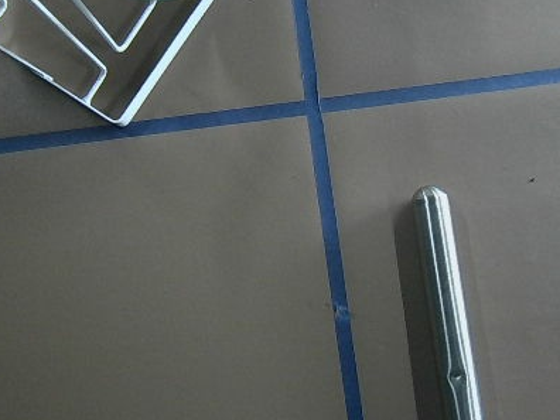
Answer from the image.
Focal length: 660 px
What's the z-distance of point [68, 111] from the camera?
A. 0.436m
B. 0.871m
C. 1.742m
A
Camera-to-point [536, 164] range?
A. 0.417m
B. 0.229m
A
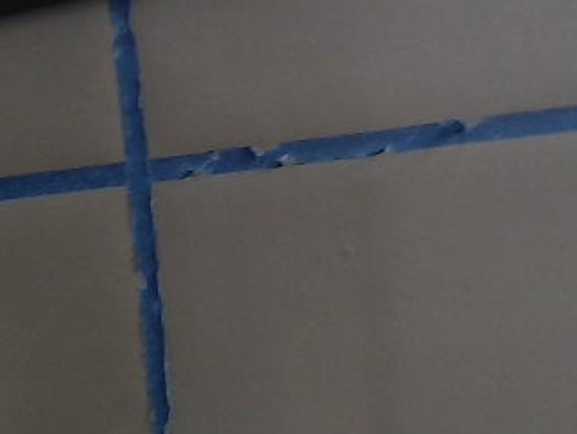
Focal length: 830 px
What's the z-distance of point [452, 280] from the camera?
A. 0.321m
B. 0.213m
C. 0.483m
A
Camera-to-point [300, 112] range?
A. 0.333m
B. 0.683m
A
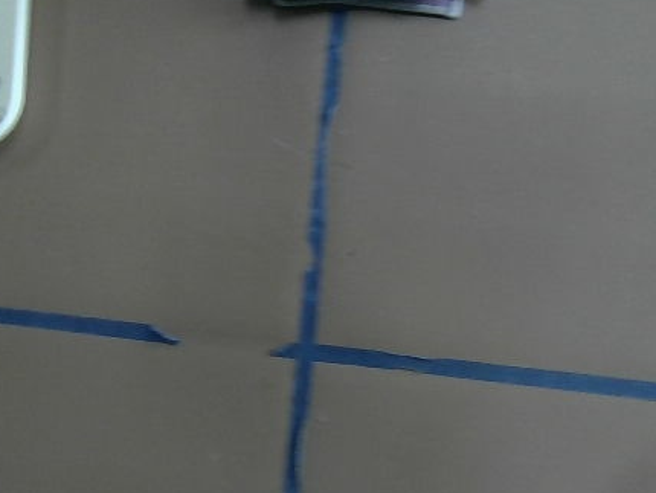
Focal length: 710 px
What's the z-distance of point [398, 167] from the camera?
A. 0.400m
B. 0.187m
A
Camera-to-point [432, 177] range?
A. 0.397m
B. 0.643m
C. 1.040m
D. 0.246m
A
